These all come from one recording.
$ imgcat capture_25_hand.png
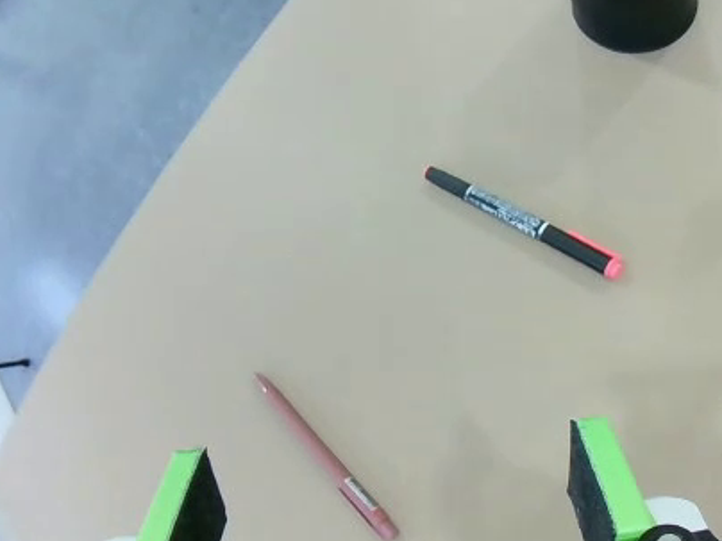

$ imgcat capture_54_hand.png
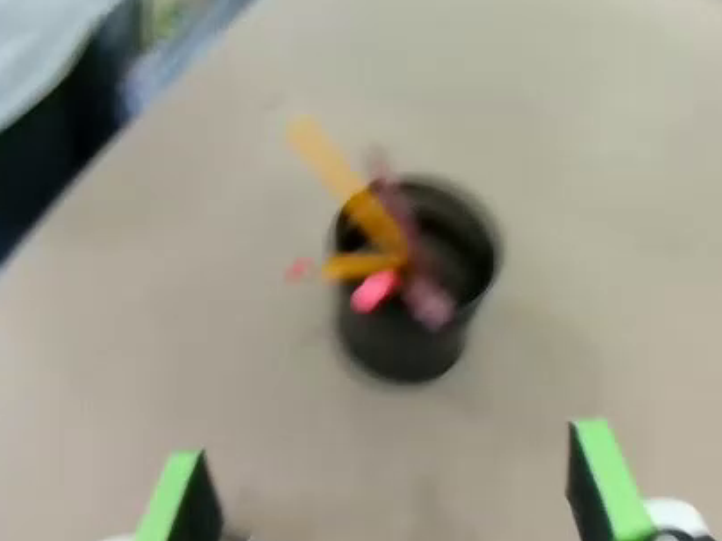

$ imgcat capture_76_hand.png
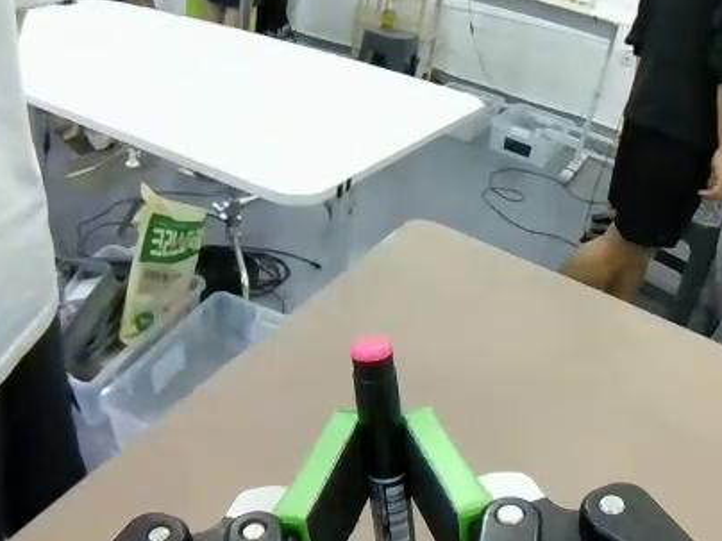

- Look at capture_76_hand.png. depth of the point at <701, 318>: 231.1 centimetres.
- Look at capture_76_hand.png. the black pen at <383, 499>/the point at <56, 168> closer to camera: The black pen at <383, 499>.
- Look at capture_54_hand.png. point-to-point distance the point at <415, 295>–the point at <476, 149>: 20.7 centimetres.
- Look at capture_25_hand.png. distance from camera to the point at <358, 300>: 40.8 centimetres.
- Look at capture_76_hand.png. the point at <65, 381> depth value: 70.6 centimetres.
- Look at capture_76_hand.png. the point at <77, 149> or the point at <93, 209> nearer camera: The point at <93, 209>.
